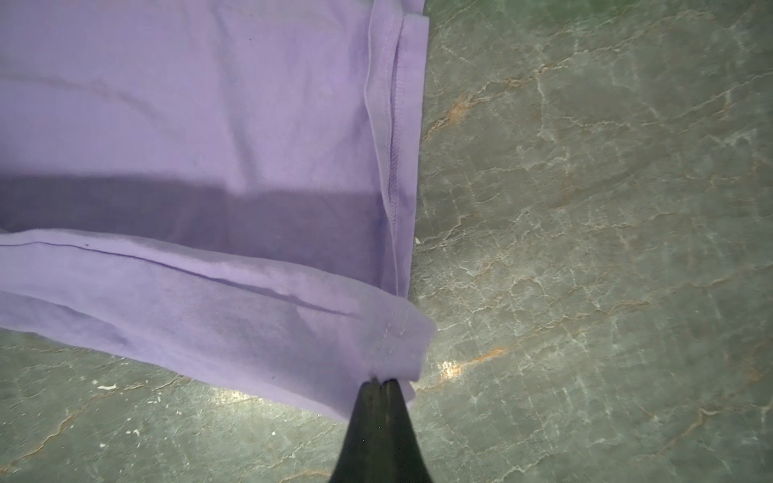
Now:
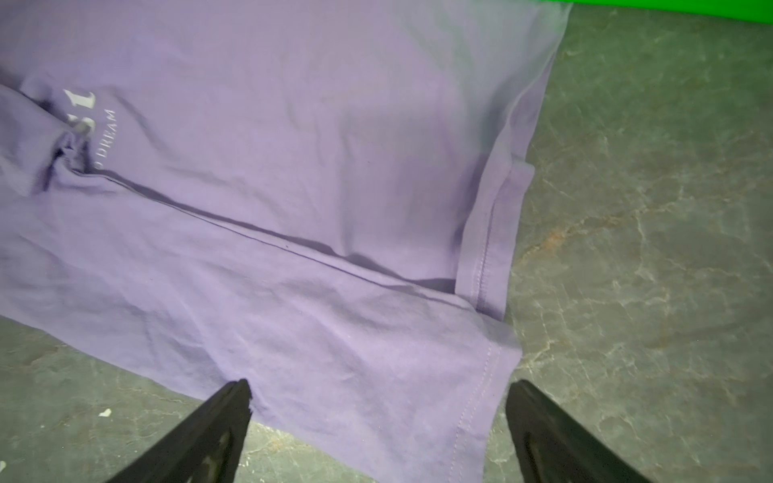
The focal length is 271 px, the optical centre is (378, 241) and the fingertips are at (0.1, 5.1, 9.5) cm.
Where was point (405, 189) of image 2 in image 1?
[297, 68]
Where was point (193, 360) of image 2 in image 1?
[78, 317]
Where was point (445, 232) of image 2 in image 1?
[347, 111]
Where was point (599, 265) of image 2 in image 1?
[503, 132]
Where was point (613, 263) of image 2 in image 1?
[516, 127]
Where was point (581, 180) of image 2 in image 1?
[481, 42]
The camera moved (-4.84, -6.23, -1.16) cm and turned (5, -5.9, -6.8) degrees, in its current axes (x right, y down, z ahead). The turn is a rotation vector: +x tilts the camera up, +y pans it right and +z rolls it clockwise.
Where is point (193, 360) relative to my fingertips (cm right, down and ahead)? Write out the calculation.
In image 1: (78, 317)
Lens distortion: small
Without the rotation = (78, 317) rotated by (-5, 5.9, 6.8) degrees = (121, 302)
Shift in x = 121 - 193 = -72 px
Pixels from centre = 121 - 378 = -257 px
Depth = (focal length × move right - pixels from centre × move ahead) / shift = (271 × (-4.84) - (-257) × (-1.16)) / (-72) = (-1311.64 - 298.12) / (-72) = -1609.76 / (-72) = 22.4 cm
Right of the camera ≈ -15.3 cm
Down from the camera ≈ 9.2 cm
From the fingertips = (right, down, depth) - fingertips = (-15.3, 9.2, 22.4) - (0.1, 5.1, 9.5) = (-15.4, 4.1, 12.9) cm
Between the fingers? no
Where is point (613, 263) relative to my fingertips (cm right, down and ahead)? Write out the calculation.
In image 1: (516, 127)
Lens distortion: small, but non-square pixels can throw off triangulation
Depth ≈ 20.3 cm
Right of the camera ≈ 17.7 cm
Down from the camera ≈ 1.5 cm
From the fingertips = (right, down, depth) - fingertips = (17.7, 1.5, 20.3) - (0.1, 5.1, 9.5) = (17.6, -3.6, 10.8) cm
Between the fingers? no
